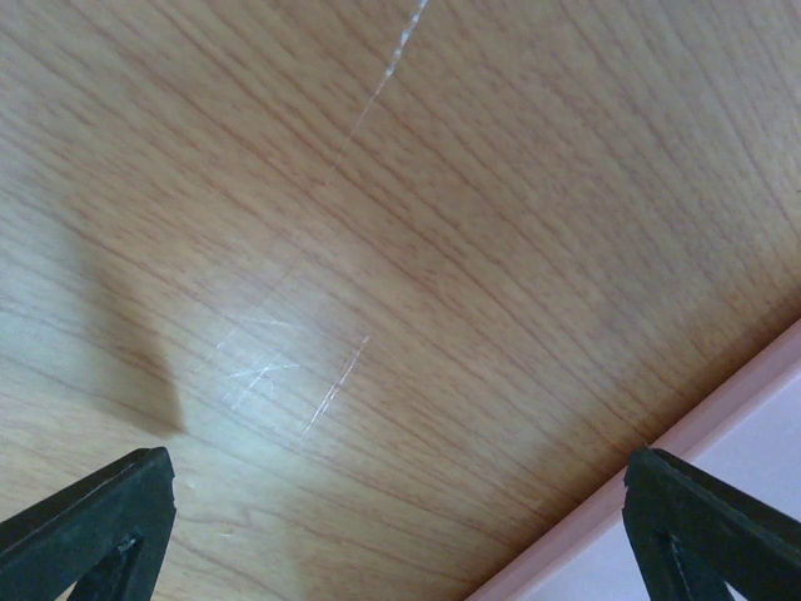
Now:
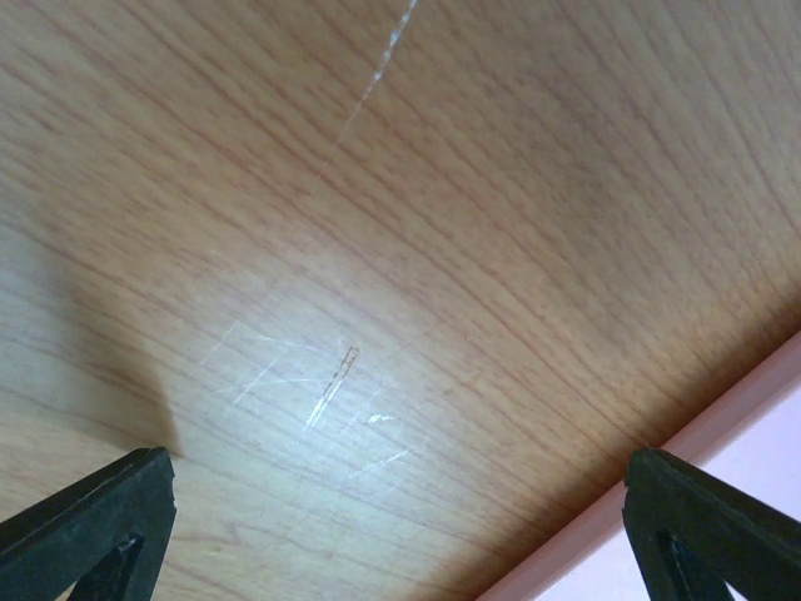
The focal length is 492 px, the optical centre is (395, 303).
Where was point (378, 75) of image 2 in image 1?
[390, 72]
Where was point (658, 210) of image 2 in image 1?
[657, 203]
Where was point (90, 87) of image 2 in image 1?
[122, 81]
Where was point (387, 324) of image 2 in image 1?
[396, 311]
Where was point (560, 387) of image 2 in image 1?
[562, 375]
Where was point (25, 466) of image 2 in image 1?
[50, 445]
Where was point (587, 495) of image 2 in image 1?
[590, 484]
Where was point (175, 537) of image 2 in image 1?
[190, 520]
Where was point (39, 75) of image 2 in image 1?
[76, 71]
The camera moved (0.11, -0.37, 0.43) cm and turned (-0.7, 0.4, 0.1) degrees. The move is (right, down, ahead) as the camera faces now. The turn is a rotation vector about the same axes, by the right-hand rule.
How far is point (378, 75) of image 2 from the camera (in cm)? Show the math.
Same point in image 1: (390, 72)
Lens distortion: small
With the camera's turn undone = (390, 72) rotated by (0.7, -0.4, -0.1) degrees = (386, 65)
Parallax in y = 65 − 75 = -10 px
Pixels from centre = 65 − 303 = -238 px
Depth = (focal length × move down − pixels from centre × move ahead) / parallax = (492 × (-0.37) − (-238) × 0.43) / (-10) = (-182.04 − (-102.34)) / (-10) = -79.7 / (-10) = 8.0 cm
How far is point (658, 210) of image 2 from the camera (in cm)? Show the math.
Same point in image 1: (657, 203)
Lens distortion: small
With the camera's turn undone = (657, 203) rotated by (0.7, -0.4, -0.1) degrees = (653, 197)
Parallax in y = 197 − 210 = -13 px
Pixels from centre = 197 − 303 = -106 px
Depth = (focal length × move down − pixels from centre × move ahead) / parallax = (492 × (-0.37) − (-106) × 0.43) / (-13) = (-182.04 − (-45.58)) / (-13) = -136.46 / (-13) = 10.5 cm
